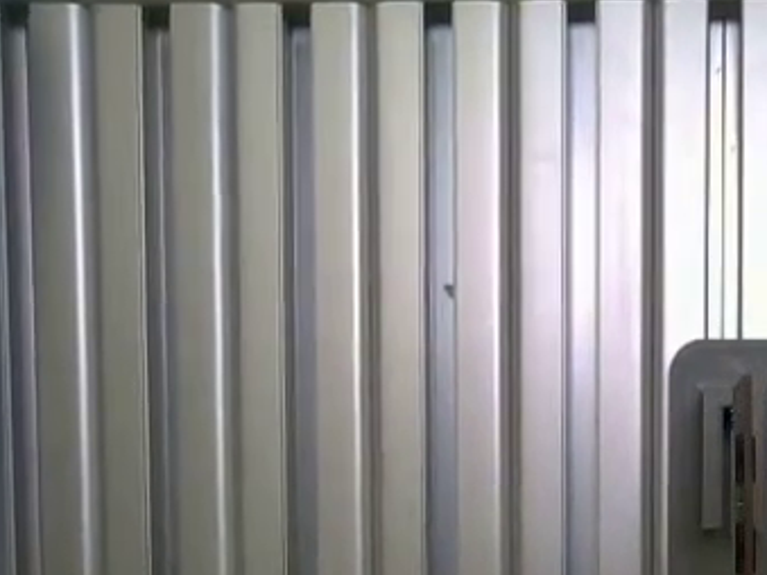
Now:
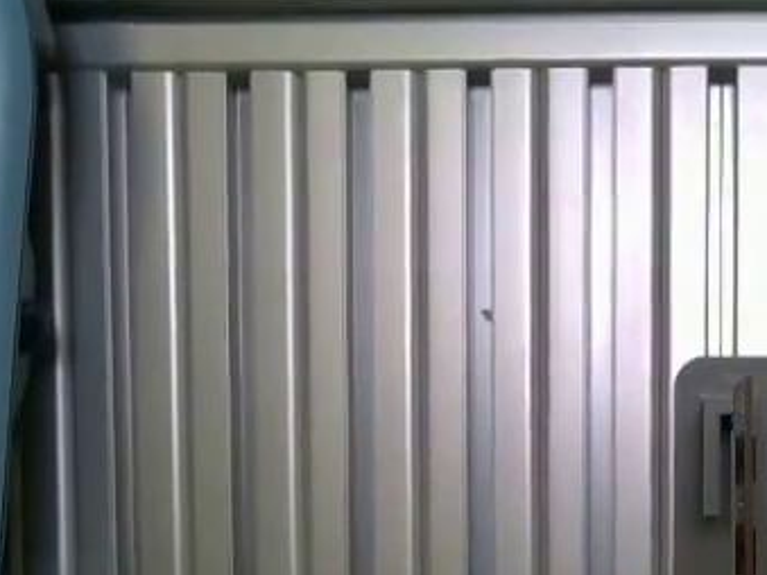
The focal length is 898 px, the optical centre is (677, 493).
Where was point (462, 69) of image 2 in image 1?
[419, 1]
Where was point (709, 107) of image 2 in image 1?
[709, 47]
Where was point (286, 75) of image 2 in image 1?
[212, 8]
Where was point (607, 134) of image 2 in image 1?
[590, 79]
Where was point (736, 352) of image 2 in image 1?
[741, 333]
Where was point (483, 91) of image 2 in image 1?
[443, 28]
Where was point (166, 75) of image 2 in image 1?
[70, 8]
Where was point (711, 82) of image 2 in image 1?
[712, 17]
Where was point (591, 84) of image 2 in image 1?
[571, 20]
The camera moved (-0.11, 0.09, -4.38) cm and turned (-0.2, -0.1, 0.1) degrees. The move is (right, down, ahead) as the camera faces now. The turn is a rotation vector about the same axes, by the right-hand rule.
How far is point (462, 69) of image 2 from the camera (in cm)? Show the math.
Same point in image 1: (419, 1)
Lens distortion: small
Without the rotation = (419, 1) rotated by (0.2, 0.1, -0.1) degrees = (419, -2)
Disparity in y = -2 - 69 = -71 px
Pixels from centre = -2 - 493 = -495 px
Depth = (focal length * move down - pixels from centre * move ahead) / disparity = (898 * 0.09 - (-495) * (-4.38)) / (-71) = (80.82 - 2168.1) / (-71) = -2087.28 / (-71) = 29.4 cm
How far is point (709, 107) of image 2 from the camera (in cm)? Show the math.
Same point in image 1: (709, 47)
Lens distortion: small
Without the rotation = (709, 47) rotated by (0.2, 0.1, -0.1) degrees = (710, 43)
Disparity in y = 43 - 107 = -64 px
Pixels from centre = 43 - 493 = -450 px
Depth = (focal length * move down - pixels from centre * move ahead) / disparity = (898 * 0.09 - (-450) * (-4.38)) / (-64) = (80.82 - 1971) / (-64) = -1890.18 / (-64) = 29.5 cm
